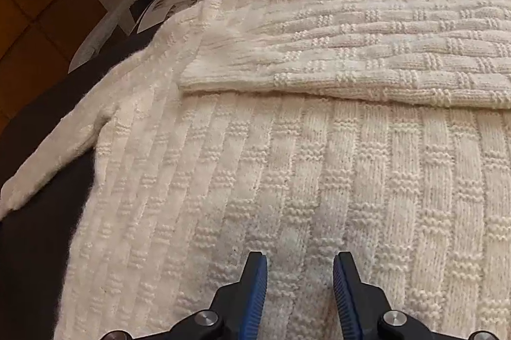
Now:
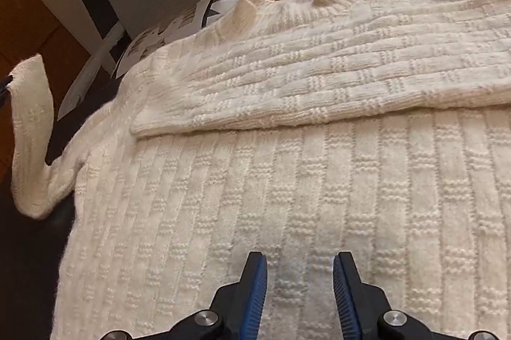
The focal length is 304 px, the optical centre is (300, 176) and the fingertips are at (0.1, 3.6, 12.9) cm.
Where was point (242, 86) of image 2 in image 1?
[335, 49]
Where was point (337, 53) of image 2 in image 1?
[449, 34]
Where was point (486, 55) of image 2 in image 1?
out of view
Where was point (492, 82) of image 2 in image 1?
out of view
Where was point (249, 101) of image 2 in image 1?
[350, 67]
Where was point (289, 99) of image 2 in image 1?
[405, 72]
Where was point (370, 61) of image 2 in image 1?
[486, 50]
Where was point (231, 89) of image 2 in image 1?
[320, 50]
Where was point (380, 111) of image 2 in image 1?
[507, 106]
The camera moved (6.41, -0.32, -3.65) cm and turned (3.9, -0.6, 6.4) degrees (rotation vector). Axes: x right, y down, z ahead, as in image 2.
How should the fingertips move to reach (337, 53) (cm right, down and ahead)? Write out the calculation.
Match in image 1: (449, 34)
Lens distortion: too large to triangulate
Depth by eye ≈ 21.4 cm
Right of the camera ≈ 2.8 cm
Down from the camera ≈ -9.2 cm
Offset = (right, down, depth) − fingertips = (2.8, -9.2, 21.4) − (0.1, 3.6, 12.9) = (2.7, -12.8, 8.5) cm
Between the fingers? no
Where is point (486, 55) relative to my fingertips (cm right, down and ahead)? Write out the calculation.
Match in image 1: out of view, so can't triangulate
Depth by eye ≈ 16.6 cm
Right of the camera ≈ 12.6 cm
Down from the camera ≈ -8.2 cm
Offset = (right, down, depth) − fingertips = (12.6, -8.2, 16.6) − (0.1, 3.6, 12.9) = (12.5, -11.8, 3.7) cm
Between the fingers? no
